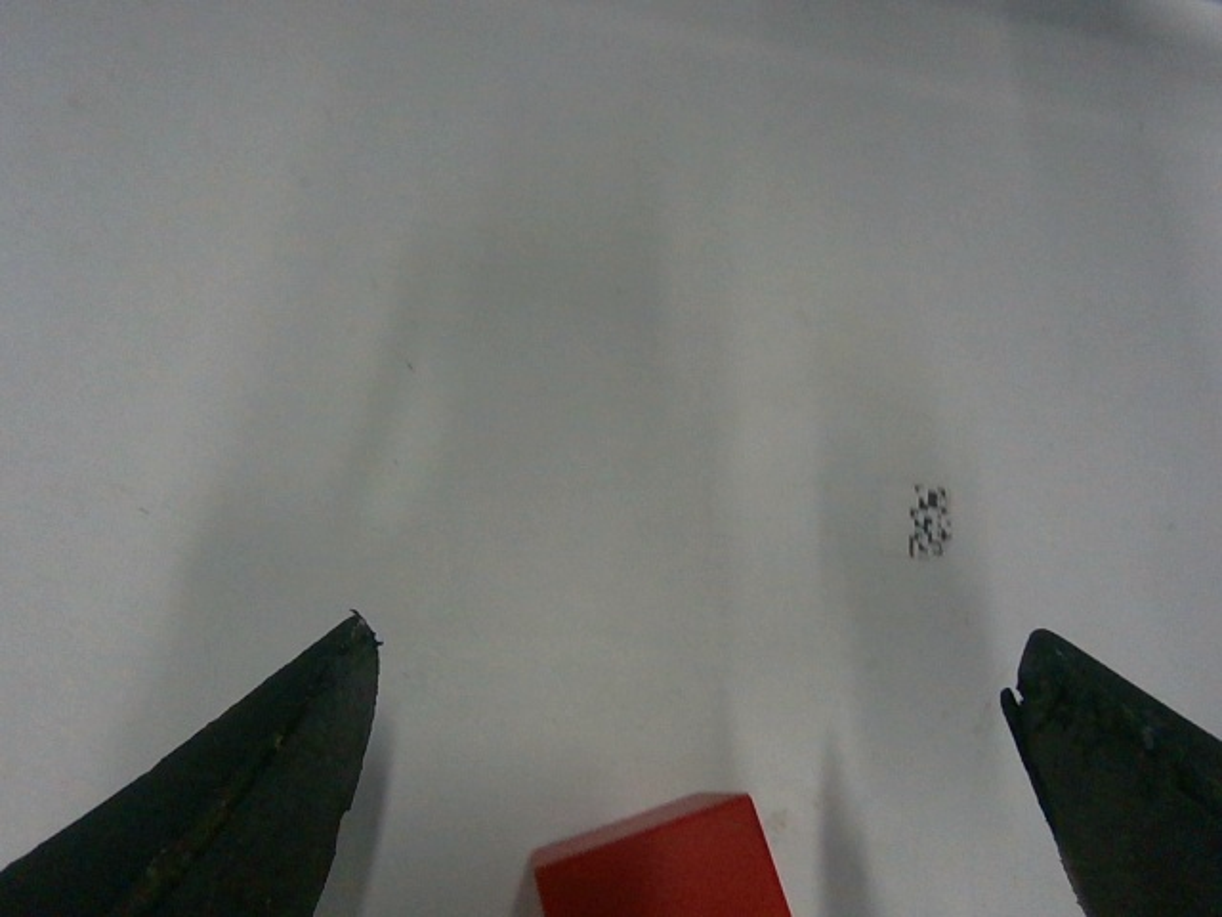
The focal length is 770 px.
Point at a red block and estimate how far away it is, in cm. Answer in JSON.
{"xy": [663, 862], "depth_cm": 12.1}
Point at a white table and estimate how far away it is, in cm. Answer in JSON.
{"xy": [611, 287], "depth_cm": 19.4}
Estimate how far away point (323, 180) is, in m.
0.194
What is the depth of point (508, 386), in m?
0.178
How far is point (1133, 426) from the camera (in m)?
0.203
